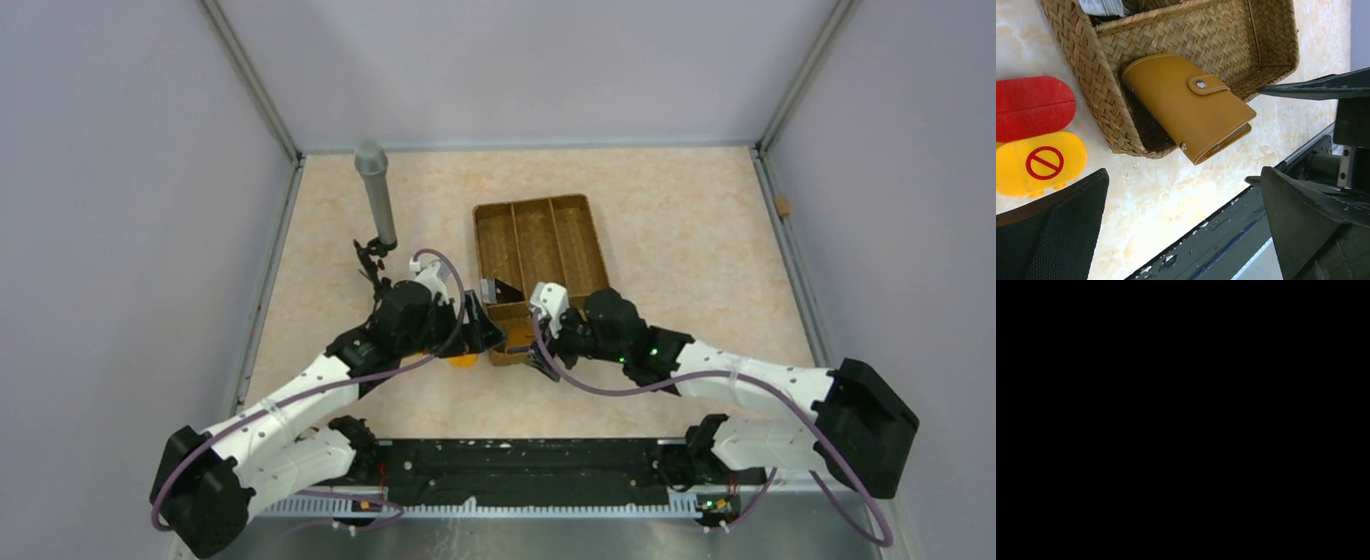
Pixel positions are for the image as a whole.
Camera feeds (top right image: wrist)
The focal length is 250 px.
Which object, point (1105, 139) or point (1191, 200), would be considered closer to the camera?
point (1105, 139)

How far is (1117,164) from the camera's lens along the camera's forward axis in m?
0.245

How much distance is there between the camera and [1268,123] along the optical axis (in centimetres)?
40.5

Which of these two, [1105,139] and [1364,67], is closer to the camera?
[1105,139]

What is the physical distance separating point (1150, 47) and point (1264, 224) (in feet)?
1.113

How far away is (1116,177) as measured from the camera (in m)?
0.246

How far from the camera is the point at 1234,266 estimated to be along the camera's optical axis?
1.256 ft

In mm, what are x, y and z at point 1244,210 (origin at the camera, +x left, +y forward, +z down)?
(-95, 388, 110)

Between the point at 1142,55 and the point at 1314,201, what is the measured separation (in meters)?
0.205

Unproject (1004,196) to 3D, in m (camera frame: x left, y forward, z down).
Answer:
(0.134, 0.189, 0.043)

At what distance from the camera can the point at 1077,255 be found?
104mm

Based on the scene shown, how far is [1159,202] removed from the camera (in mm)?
284

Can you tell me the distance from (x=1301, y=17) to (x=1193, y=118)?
356 millimetres

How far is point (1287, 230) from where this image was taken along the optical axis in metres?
0.108

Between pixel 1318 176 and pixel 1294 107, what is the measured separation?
0.140 m

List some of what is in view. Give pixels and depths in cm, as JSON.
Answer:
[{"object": "card holder", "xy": [1185, 107], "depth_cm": 20.7}, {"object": "woven tray", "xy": [1215, 35], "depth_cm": 30.3}]

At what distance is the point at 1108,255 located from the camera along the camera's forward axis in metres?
0.252

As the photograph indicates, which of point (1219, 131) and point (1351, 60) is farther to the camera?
point (1351, 60)
